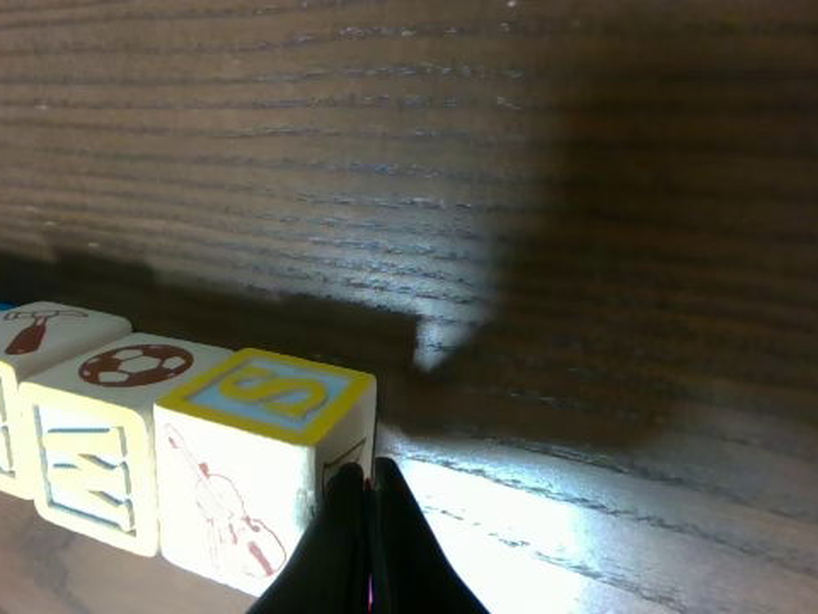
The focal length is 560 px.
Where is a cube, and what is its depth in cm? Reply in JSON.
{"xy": [86, 399], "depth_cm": 9.2}
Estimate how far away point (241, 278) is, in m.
0.112
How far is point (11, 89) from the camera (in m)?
0.122
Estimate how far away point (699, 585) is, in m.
0.093
